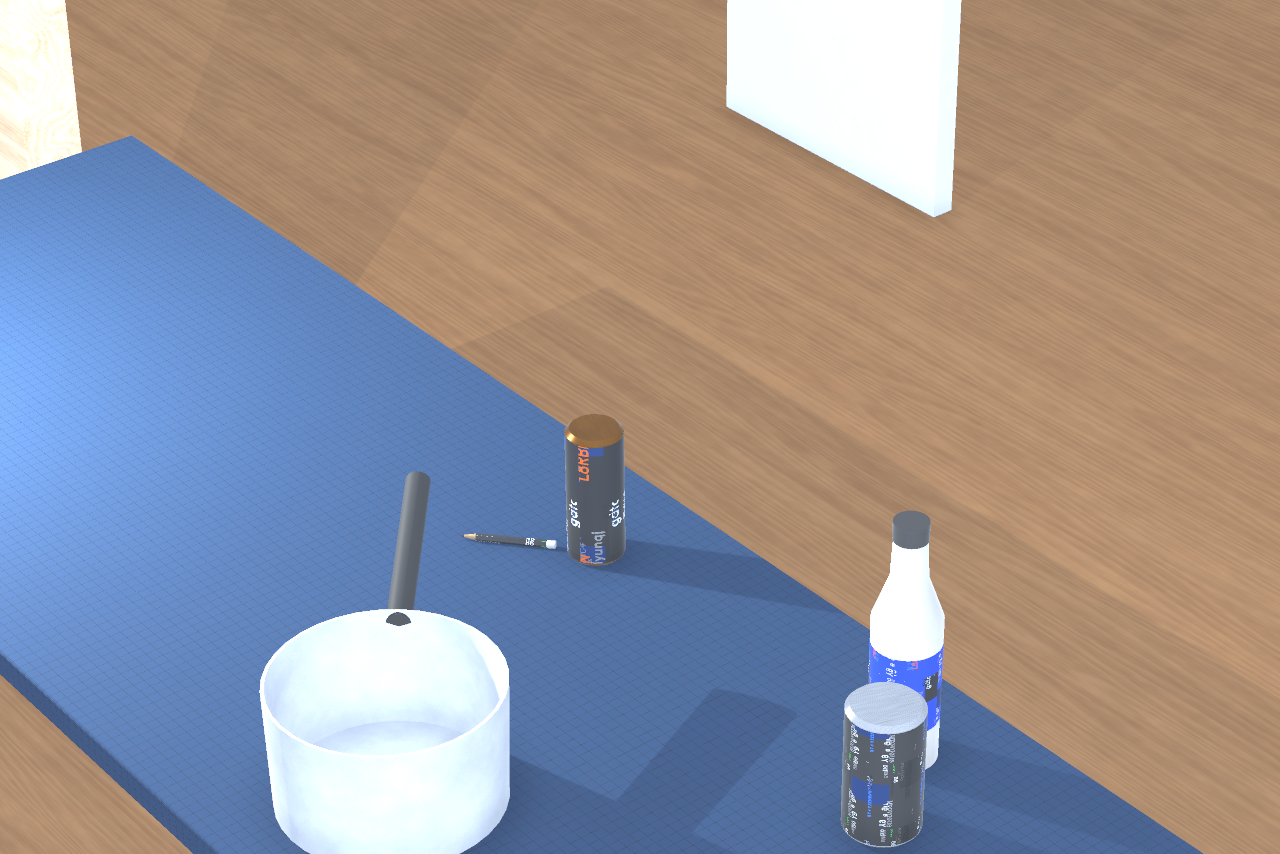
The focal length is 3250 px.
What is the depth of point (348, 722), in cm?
273.2
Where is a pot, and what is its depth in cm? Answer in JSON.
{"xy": [389, 709], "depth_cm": 273.7}
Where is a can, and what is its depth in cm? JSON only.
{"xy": [883, 764], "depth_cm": 255.3}
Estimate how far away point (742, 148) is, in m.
5.410
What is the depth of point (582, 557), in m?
2.937
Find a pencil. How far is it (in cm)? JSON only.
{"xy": [512, 540], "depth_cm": 296.9}
